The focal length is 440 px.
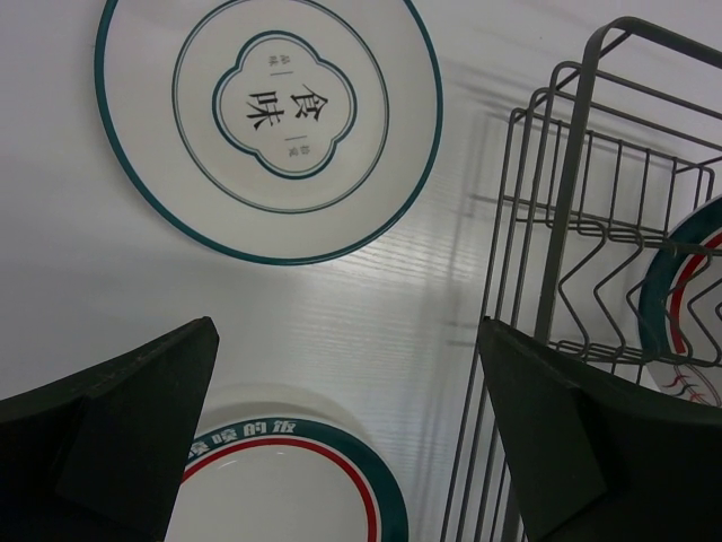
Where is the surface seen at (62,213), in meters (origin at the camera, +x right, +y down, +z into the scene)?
(-0.167, -0.032, 0.242)

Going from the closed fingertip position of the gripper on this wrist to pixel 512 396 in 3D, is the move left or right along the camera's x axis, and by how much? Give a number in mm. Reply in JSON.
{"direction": "right", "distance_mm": 45}

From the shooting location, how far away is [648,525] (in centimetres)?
6.5

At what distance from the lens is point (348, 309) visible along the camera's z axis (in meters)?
0.299

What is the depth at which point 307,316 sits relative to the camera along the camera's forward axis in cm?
29.0

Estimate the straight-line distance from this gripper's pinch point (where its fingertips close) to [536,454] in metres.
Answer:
0.071

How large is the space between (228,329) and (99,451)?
0.195 m

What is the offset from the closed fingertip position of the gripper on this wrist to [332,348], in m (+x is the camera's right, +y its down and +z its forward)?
(-0.015, 0.033, 0.148)

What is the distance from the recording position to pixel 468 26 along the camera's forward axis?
31.0 centimetres

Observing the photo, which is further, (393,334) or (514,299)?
(514,299)

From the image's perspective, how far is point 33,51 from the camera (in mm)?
232

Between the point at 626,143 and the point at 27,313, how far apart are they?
1.434 feet

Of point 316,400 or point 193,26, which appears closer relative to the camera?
point 193,26

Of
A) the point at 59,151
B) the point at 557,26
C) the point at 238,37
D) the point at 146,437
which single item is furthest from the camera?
the point at 557,26

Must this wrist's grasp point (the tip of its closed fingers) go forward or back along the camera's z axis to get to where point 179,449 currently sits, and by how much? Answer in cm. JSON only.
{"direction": "back", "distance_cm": 3.1}

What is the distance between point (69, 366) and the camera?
0.249 m

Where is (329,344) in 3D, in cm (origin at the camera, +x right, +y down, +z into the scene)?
(-2.4, 4.9, 29.7)

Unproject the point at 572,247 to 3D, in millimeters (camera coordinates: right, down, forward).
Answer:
(167, -19, 354)

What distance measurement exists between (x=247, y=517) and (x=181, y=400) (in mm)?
209

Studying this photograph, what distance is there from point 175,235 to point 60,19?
0.127 meters

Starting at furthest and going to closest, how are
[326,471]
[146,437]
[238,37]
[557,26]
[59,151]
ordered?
[557,26]
[326,471]
[238,37]
[59,151]
[146,437]

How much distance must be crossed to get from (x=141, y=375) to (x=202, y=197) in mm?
180

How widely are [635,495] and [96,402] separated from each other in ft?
0.302

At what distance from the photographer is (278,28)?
268mm

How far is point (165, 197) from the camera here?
249 millimetres

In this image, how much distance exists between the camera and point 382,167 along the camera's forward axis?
0.954ft

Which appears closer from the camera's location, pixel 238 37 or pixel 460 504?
pixel 238 37
